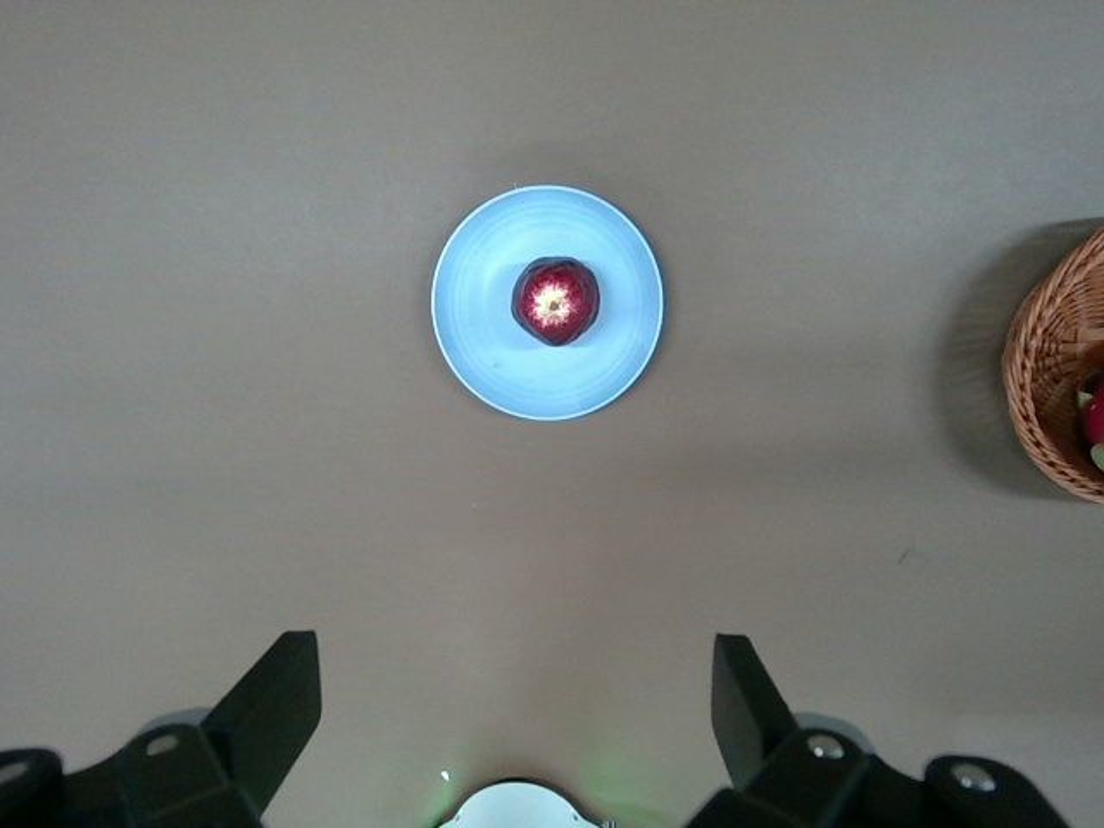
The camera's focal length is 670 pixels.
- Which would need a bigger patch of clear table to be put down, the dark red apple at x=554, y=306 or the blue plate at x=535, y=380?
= the blue plate
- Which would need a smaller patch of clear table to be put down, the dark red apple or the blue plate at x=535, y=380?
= the dark red apple
